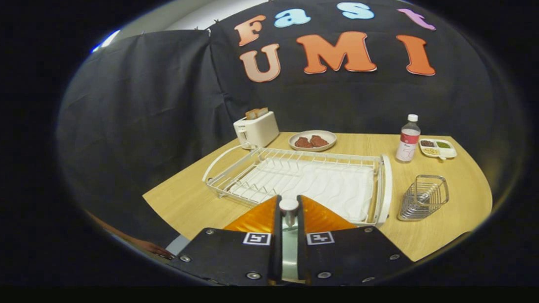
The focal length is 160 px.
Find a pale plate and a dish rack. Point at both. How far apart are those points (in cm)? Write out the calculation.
Pale plate: at (326, 135), depth ≈ 68.0 cm
Dish rack: at (344, 180), depth ≈ 39.6 cm
Offset in the image plane ≈ 15.5 cm
Depth offset = 68.0 - 39.6 = 28.4 cm
Total distance = √(offset in the image plane² + depth offset²) = √(15.5² + 28.4²) = 32.4 cm
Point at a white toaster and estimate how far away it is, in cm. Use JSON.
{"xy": [257, 131], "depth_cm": 64.0}
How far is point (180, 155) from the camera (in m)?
0.904
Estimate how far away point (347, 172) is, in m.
0.425
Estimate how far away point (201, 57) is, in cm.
86.0
